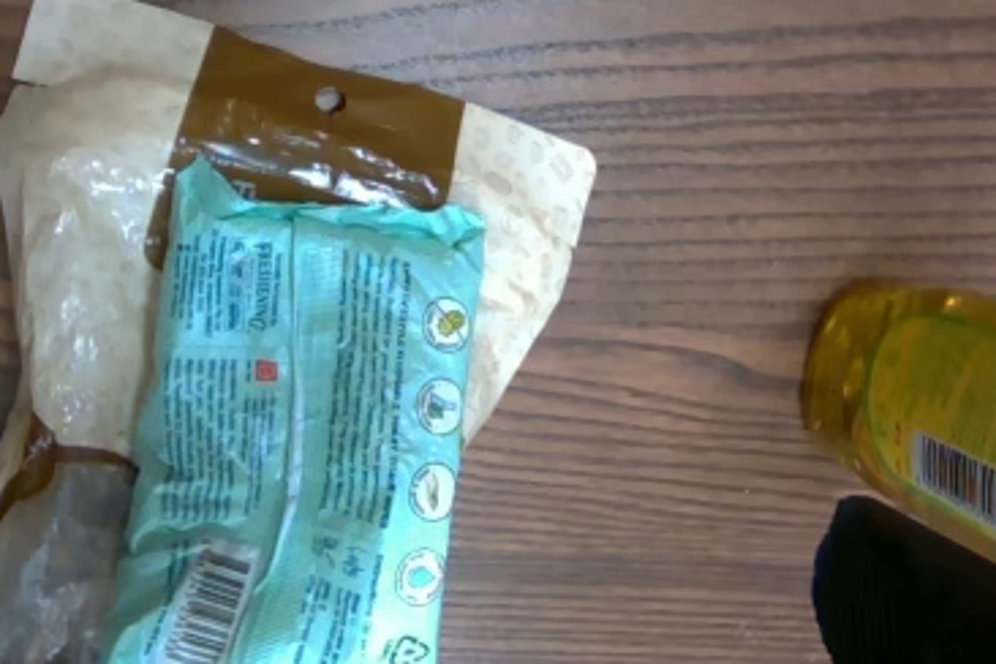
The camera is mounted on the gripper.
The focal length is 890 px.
Operator: How far in front of the end effector tip, along its axis, is the yellow bottle at (986, 409)?
Robot: The yellow bottle at (986, 409) is 10.8 centimetres ahead.
Operator: Along the direction of approach, how far does the teal packet at (314, 319) lie ahead of the tips?
Robot: Still 10.0 centimetres.
Operator: What's the sideways correction so the jaws line up with the teal packet at (314, 319)?
Robot: Maybe 1.4 centimetres to the left.
